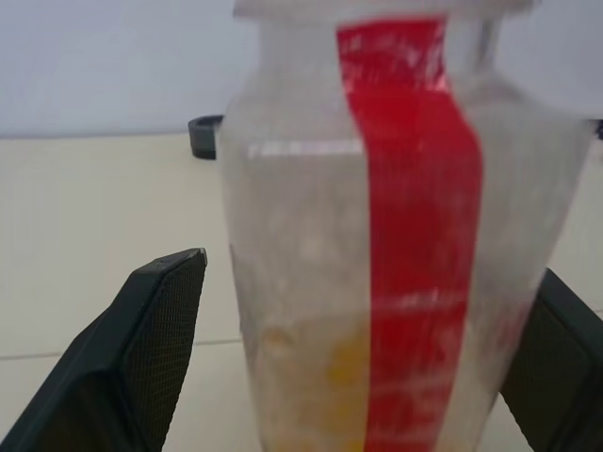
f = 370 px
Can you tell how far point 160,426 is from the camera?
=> 0.067 metres
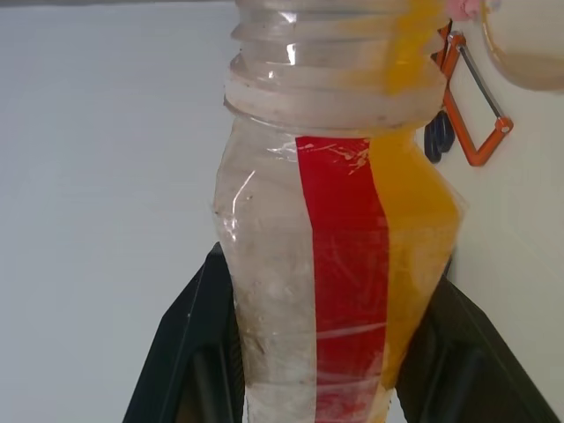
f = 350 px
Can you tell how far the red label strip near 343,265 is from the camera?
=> 0.058 metres
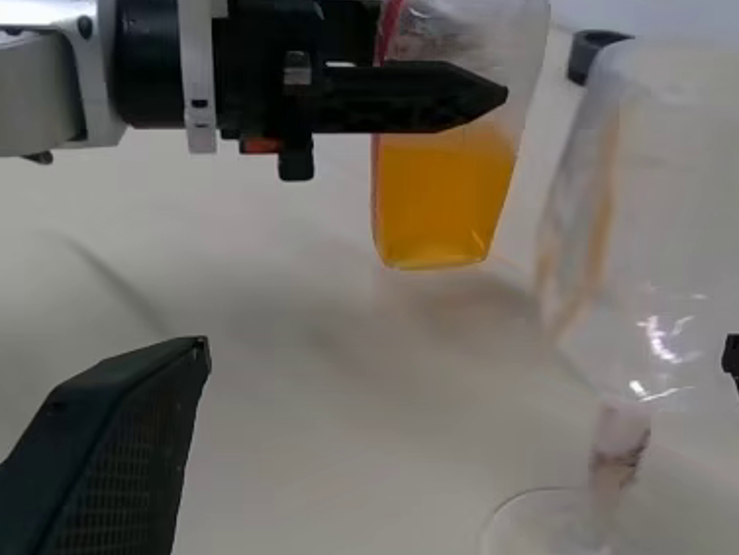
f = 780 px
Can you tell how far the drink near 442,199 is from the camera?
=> 0.343 metres
